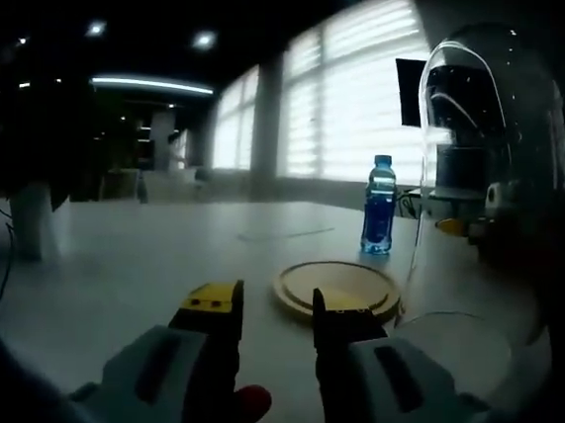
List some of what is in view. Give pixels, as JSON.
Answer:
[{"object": "glass cover", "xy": [479, 163]}]

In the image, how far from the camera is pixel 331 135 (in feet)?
5.984

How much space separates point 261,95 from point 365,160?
1.941m

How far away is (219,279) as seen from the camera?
0.281m

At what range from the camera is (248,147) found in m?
2.978

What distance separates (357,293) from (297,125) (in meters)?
2.210

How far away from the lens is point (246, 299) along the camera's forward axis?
237 millimetres

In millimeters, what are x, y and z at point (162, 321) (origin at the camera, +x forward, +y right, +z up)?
(165, -120, -114)

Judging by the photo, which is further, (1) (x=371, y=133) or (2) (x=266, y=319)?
(1) (x=371, y=133)

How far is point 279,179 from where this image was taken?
8.058 feet

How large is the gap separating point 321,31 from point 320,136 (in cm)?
135.9

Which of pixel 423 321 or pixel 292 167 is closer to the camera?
pixel 423 321

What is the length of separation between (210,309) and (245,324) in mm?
123

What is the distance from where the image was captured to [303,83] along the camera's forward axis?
2.046m

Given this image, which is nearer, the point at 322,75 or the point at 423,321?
the point at 423,321

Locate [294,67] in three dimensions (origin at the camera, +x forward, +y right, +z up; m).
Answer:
(2.122, 0.139, 1.749)

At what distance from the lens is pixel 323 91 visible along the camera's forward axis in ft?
6.040

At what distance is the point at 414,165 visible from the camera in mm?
1261
